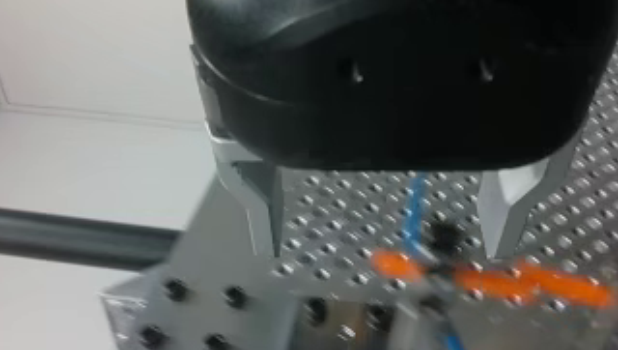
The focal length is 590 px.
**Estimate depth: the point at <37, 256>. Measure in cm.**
Approximately 37.9 cm.

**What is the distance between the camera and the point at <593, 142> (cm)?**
Approximately 41.2 cm.

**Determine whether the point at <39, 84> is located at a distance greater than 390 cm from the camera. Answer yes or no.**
No.

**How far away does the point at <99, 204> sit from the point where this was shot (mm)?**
Approximately 1446 mm.

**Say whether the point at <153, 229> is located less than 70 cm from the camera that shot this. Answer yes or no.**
Yes.

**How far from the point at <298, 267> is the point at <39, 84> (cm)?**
Approximately 160.5 cm.

